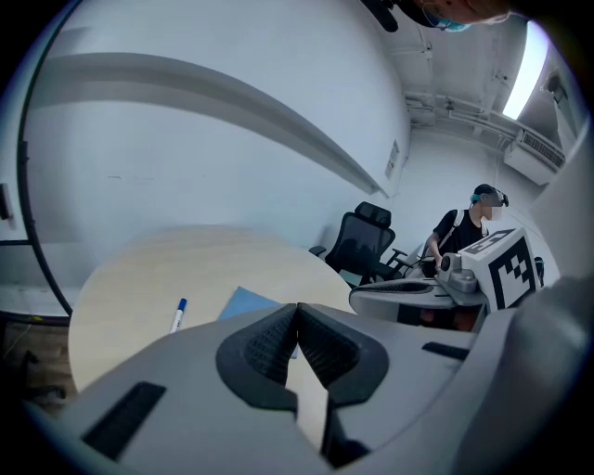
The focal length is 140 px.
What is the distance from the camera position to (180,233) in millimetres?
588

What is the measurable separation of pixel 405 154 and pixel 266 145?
2.816 meters

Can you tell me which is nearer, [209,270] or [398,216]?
[209,270]

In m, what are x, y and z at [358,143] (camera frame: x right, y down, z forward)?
(0.565, -0.852, 1.086)

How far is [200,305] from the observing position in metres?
0.324

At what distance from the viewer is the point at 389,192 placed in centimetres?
218.6

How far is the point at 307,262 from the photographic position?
73.0 cm

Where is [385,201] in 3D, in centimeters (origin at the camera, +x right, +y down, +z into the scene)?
(174.2, -67.6, 244.9)

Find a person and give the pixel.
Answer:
[469,227]

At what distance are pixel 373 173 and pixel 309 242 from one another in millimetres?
1164

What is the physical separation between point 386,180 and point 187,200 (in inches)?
96.51

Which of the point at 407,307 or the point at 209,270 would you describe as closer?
the point at 407,307

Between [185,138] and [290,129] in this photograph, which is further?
[290,129]

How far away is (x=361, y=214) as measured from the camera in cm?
131.1

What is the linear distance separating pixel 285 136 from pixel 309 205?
61.8cm

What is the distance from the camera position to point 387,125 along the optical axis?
129.9 centimetres

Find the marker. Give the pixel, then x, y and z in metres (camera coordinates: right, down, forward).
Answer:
[178, 314], at (-0.308, 0.206, 0.270)

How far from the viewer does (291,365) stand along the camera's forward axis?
26.2 cm

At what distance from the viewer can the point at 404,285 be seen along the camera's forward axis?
136mm

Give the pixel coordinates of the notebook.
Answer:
(242, 301)
